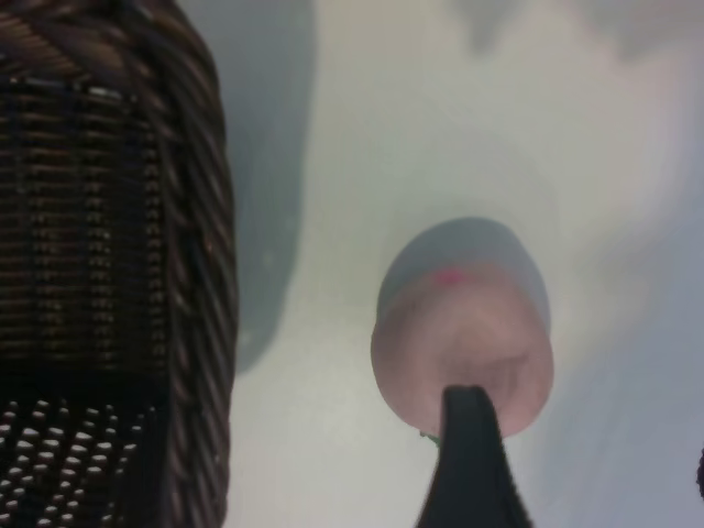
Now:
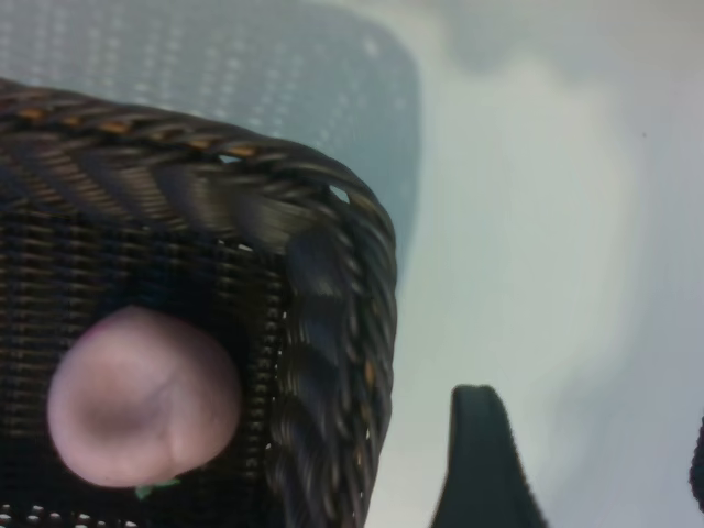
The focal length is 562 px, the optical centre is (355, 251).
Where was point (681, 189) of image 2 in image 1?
out of view
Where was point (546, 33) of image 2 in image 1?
out of view
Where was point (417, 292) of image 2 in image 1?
[348, 139]
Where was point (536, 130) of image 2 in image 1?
out of view
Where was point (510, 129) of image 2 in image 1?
out of view
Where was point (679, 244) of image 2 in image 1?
[646, 45]
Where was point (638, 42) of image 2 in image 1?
out of view
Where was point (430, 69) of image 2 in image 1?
out of view
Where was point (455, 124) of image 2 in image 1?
out of view
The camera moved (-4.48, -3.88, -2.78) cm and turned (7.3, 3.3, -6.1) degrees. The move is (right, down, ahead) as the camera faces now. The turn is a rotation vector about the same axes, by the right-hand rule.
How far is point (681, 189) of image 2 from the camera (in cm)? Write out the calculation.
Match in image 1: out of view, so can't triangulate
Depth by eye ~ 28.2 cm
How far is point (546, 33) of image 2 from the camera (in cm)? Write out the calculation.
Match in image 1: out of view, so can't triangulate
Depth by eye ~ 27.9 cm
